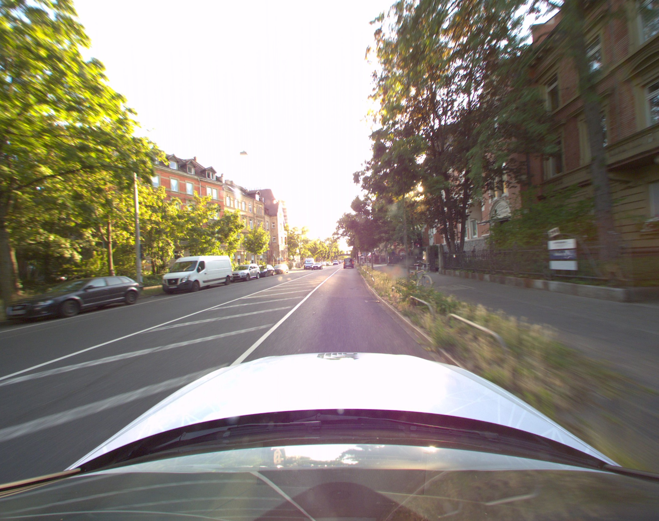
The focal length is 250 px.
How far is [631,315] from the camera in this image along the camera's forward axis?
436cm

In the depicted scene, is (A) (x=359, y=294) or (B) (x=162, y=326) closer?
(B) (x=162, y=326)

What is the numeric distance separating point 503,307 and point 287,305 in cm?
633

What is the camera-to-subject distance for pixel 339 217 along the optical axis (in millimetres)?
56623

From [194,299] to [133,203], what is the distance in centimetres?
878

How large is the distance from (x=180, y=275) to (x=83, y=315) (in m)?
6.49

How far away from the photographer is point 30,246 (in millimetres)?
15144

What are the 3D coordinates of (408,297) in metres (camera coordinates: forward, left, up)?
(7.07, -2.14, -1.08)

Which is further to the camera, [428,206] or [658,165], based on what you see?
[428,206]

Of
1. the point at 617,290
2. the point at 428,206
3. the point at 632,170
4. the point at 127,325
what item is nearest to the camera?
the point at 617,290

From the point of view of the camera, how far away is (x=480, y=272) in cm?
1151

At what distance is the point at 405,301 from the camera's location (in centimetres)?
677

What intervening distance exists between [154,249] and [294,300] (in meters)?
21.2

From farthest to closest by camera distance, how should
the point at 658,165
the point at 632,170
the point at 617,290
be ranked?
1. the point at 632,170
2. the point at 658,165
3. the point at 617,290

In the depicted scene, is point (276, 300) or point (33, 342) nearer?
point (33, 342)

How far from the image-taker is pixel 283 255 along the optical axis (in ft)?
218

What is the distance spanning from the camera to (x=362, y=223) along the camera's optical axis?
21.2m

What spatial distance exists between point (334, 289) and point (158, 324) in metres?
8.40

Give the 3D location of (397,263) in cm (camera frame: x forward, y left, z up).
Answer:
(3238, -833, -62)

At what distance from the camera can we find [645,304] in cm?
496

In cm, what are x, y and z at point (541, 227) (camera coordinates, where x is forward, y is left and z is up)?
(1147, -965, 145)

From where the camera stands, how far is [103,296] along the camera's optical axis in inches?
411

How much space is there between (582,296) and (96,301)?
16428 mm
